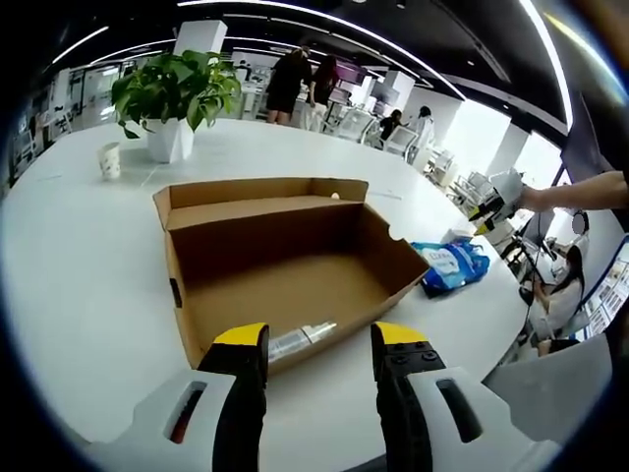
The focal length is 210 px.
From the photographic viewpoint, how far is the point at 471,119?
3696 mm

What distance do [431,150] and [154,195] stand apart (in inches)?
185.68

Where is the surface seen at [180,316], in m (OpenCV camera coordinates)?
(-0.104, 0.060, 0.117)

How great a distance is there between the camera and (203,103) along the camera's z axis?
0.34m

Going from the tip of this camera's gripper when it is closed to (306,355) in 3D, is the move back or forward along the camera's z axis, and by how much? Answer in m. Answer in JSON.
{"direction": "forward", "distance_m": 0.063}

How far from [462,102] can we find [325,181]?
614.0 centimetres

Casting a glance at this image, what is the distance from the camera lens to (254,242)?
255 mm

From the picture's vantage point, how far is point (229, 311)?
21.8 cm

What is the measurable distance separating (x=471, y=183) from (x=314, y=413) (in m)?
4.78

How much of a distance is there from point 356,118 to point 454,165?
2923 millimetres

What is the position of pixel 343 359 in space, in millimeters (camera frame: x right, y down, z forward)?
(26, 150, 217)

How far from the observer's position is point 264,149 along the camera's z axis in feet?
2.05

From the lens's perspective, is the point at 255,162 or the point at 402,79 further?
the point at 402,79

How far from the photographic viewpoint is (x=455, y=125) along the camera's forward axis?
4.12 m

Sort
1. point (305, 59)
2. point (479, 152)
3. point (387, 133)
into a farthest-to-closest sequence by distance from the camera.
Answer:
point (479, 152)
point (387, 133)
point (305, 59)

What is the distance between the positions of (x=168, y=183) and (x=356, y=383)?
0.50m

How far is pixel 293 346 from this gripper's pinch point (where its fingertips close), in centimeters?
9.1

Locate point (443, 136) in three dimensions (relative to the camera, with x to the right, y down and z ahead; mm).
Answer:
(3267, -2643, 4437)

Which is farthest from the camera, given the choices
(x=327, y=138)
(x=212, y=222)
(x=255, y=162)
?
(x=327, y=138)

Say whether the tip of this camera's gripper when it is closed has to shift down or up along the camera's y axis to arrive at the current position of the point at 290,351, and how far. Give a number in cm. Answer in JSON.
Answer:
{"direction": "down", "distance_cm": 6.5}

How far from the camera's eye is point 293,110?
8.270ft

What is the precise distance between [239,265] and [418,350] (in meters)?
0.24

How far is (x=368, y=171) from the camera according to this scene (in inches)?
29.58

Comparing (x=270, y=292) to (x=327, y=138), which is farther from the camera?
(x=327, y=138)

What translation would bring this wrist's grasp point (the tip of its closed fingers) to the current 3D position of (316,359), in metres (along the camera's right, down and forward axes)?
(-0.004, 0.094, 0.085)

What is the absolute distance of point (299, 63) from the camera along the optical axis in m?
1.99

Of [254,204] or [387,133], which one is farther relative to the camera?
[387,133]
